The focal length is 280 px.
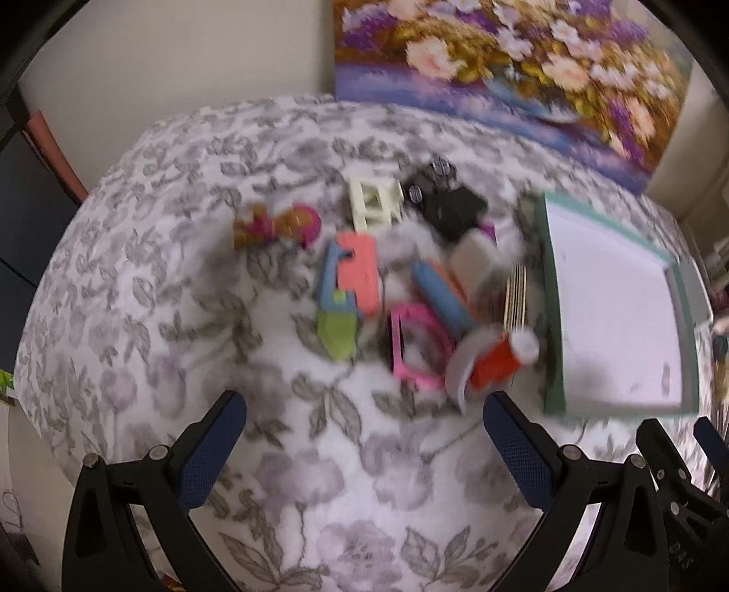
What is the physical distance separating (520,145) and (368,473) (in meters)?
0.464

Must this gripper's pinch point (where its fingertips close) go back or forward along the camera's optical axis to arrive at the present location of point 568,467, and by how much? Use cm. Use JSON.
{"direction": "back", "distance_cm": 7.6}

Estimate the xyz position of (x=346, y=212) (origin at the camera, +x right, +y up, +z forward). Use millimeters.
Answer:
(-17, 99, 265)

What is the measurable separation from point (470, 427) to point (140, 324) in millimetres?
322

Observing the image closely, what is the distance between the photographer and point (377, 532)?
0.157 m

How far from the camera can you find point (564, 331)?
21.0cm

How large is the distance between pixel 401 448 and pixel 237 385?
5.31 inches

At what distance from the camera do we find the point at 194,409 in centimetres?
19.2

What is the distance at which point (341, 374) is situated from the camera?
0.674 feet

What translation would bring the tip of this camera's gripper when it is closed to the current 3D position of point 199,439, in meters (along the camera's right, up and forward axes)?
(-0.052, -0.006, -0.060)

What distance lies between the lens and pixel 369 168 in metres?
0.292

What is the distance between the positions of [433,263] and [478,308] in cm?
5.3

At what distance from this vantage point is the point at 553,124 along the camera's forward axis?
0.949ft

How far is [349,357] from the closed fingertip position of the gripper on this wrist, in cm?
8.0

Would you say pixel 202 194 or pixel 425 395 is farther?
pixel 202 194

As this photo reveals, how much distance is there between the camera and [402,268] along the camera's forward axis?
0.239 meters

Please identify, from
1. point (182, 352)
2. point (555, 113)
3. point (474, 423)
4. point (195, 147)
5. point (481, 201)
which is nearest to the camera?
point (474, 423)

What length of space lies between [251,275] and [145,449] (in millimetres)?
198

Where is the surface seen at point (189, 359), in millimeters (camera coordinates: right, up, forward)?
(-153, -41, 208)

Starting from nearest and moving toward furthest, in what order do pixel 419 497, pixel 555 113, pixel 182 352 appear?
1. pixel 419 497
2. pixel 182 352
3. pixel 555 113

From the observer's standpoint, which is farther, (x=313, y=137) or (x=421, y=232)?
(x=313, y=137)

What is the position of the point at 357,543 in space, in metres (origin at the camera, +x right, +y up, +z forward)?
(-0.004, -0.170, 0.153)

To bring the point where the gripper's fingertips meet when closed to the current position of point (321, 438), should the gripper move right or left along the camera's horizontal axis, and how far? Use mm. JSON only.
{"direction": "left", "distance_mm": 30}

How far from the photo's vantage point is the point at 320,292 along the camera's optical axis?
21.6cm

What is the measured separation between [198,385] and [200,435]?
0.155 meters

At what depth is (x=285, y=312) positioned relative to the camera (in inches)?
8.86

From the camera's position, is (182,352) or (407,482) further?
(182,352)
